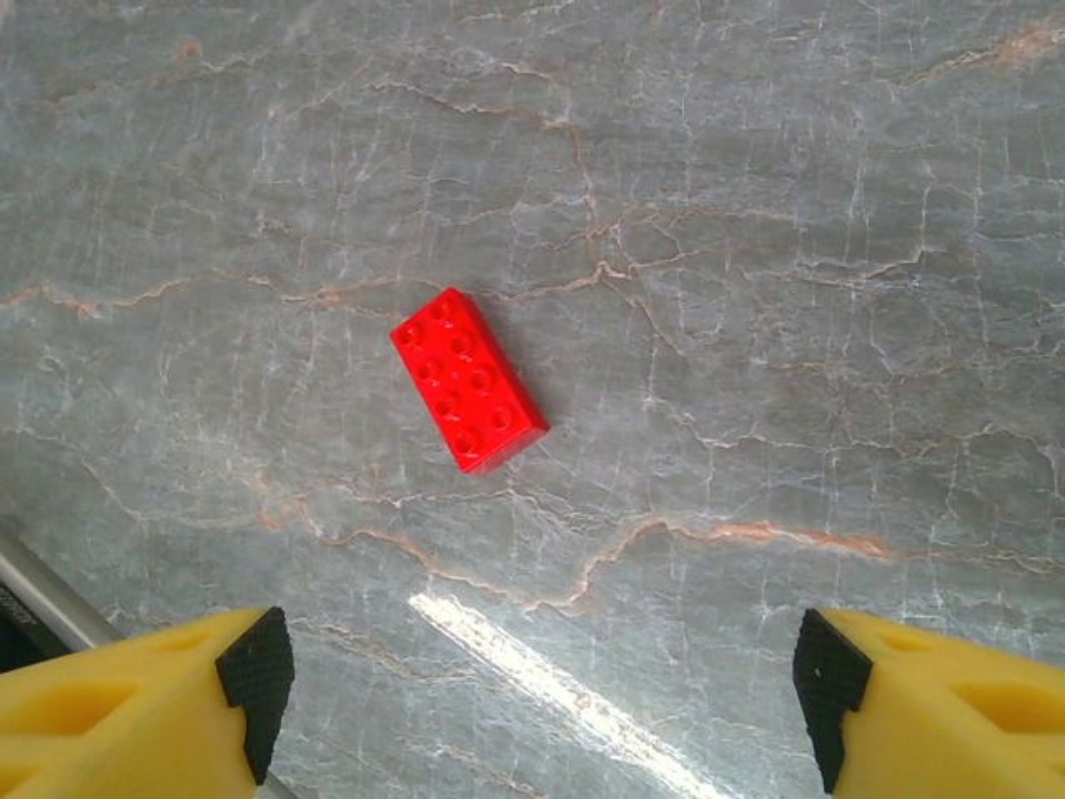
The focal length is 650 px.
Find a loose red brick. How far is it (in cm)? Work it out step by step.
Location: (468, 380)
Opposite edges: (426, 405), (506, 356)
Span in pixels = √((506 - 426)² + (405 - 356)²) = 94 px
Real span ≈ 3.4 cm
Depth = focal length × real span / span in pixels = 650 × 3.4 / 94 = 23.5 cm
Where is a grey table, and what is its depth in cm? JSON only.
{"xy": [801, 252], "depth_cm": 22.1}
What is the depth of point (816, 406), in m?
0.212
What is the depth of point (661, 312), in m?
0.235
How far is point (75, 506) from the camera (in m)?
0.326
